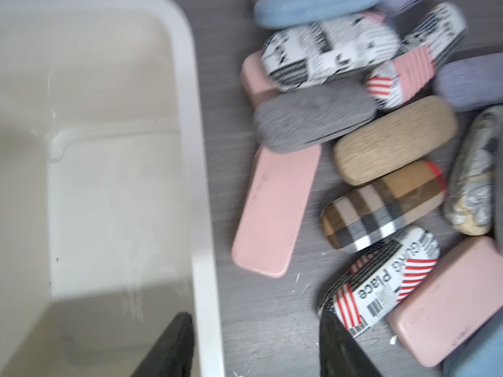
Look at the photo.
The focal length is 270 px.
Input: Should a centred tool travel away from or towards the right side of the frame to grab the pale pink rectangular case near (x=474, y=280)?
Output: Towards
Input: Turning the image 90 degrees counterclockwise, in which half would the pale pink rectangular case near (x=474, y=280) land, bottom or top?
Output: Top
